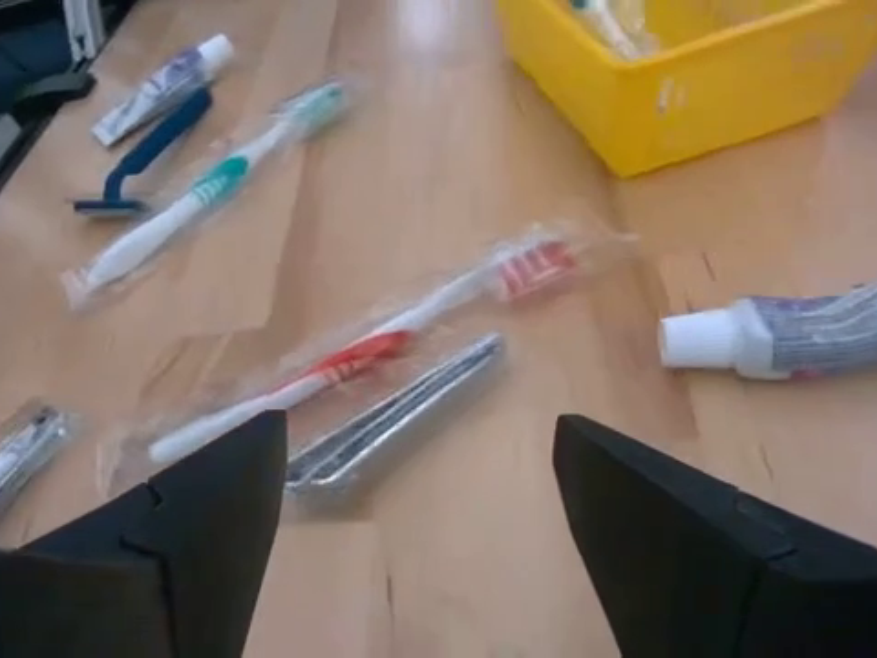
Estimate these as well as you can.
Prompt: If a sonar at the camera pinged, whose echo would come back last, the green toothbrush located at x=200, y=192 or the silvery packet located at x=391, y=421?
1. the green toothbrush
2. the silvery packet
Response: 1.

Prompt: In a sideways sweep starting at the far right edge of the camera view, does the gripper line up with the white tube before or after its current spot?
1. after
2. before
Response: 2.

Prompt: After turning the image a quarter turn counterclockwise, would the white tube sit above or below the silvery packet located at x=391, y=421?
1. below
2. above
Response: 2.

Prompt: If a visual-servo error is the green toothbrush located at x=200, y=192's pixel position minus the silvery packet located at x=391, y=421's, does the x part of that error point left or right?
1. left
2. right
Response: 1.

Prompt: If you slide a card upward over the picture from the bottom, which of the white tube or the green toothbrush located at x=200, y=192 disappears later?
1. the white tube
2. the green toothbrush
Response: 2.

